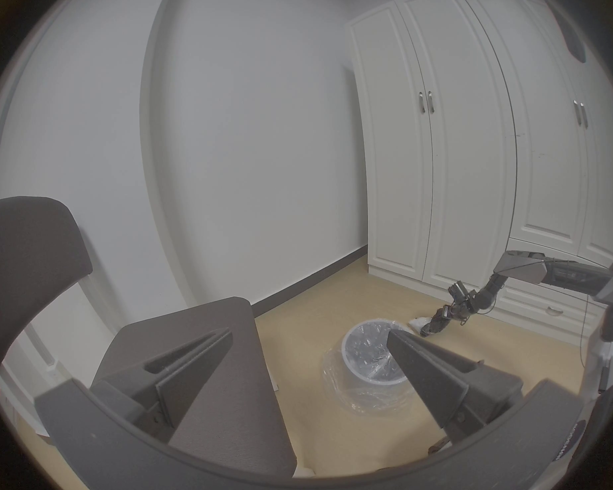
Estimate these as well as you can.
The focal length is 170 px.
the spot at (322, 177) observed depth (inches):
41
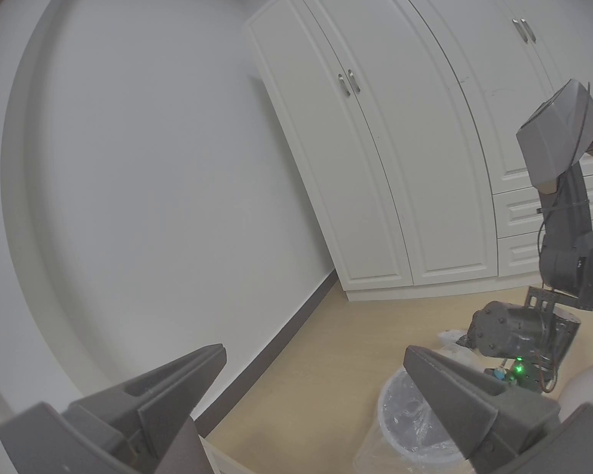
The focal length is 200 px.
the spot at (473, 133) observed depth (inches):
20
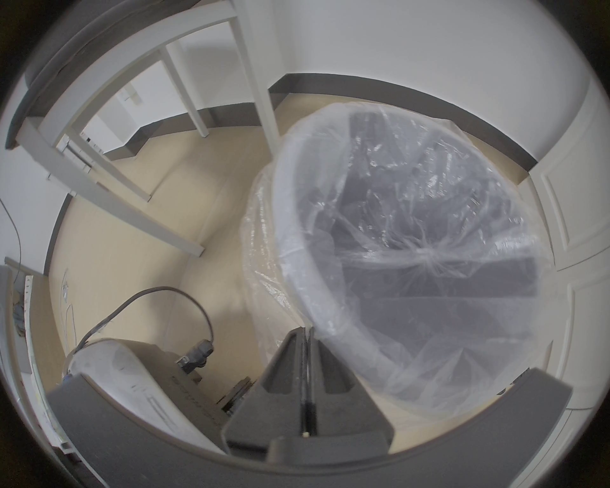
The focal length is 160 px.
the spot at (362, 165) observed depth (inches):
6
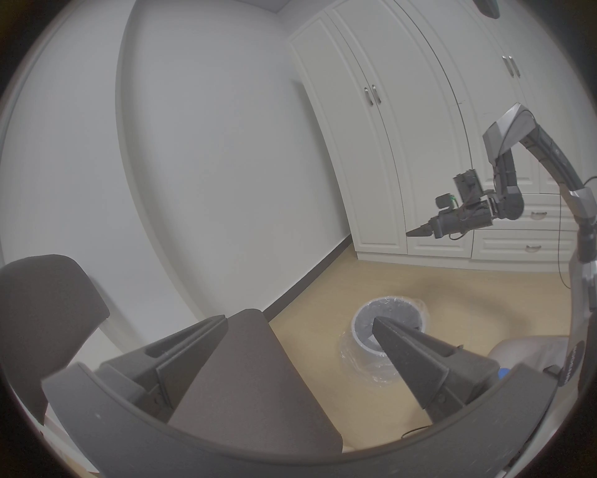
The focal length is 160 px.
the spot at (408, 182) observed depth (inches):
29
